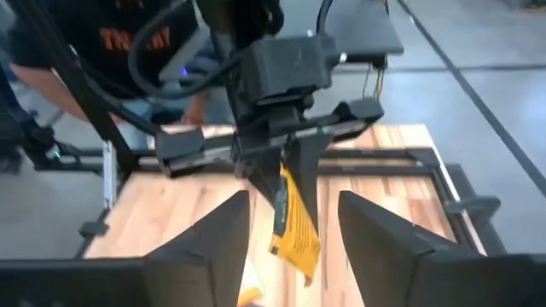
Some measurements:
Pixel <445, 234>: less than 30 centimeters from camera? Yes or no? no
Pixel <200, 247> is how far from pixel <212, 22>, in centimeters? 19.1 centimeters
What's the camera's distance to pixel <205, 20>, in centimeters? 20.7 centimeters
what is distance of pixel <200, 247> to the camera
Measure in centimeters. 6.1 centimeters
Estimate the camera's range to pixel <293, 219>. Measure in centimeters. 17.4 centimeters
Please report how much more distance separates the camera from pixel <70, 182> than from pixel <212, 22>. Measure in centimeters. 167.1 centimeters
